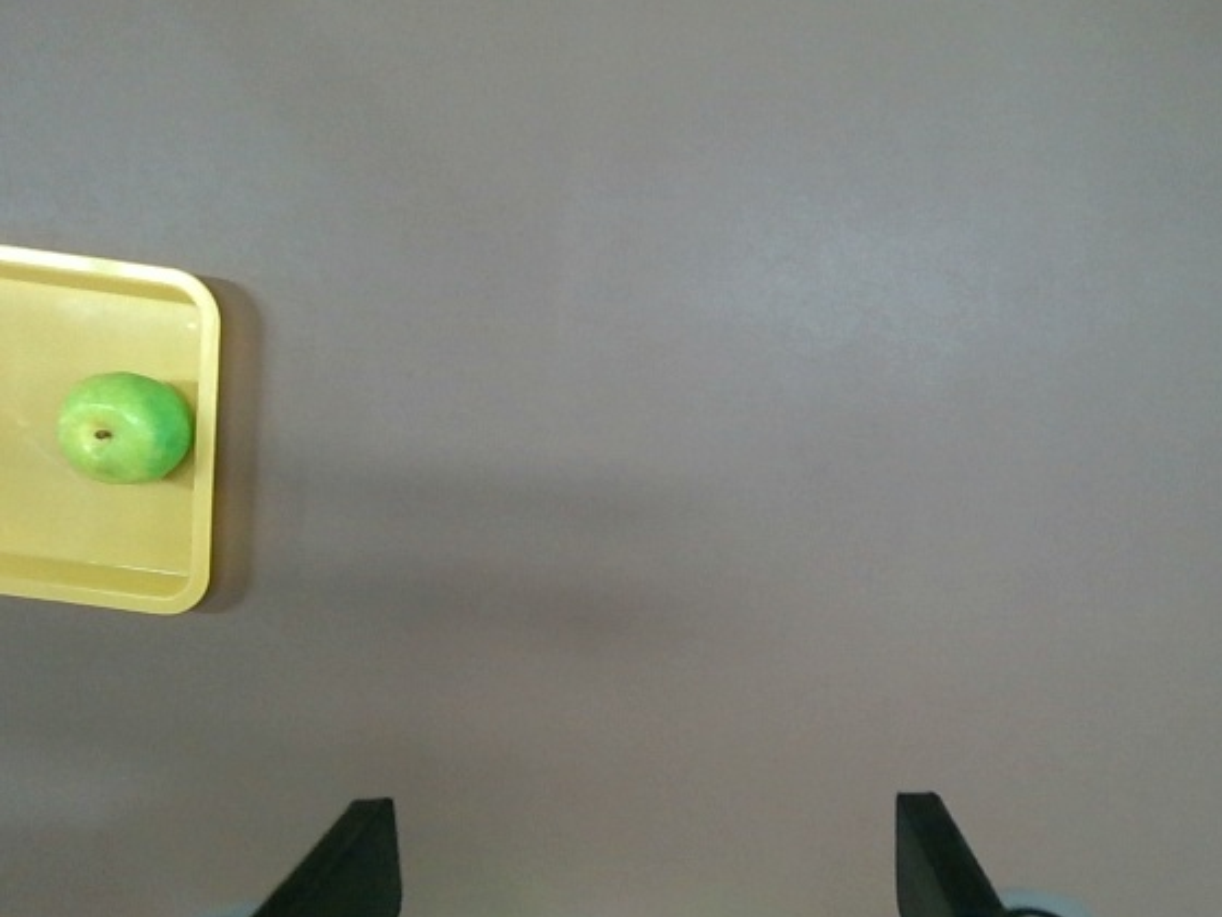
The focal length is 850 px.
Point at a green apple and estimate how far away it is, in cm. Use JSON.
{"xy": [123, 422], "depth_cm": 58.9}
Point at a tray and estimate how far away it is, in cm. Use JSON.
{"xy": [84, 542], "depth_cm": 67.2}
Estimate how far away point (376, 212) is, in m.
0.631
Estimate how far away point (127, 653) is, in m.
0.691
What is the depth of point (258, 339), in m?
0.647
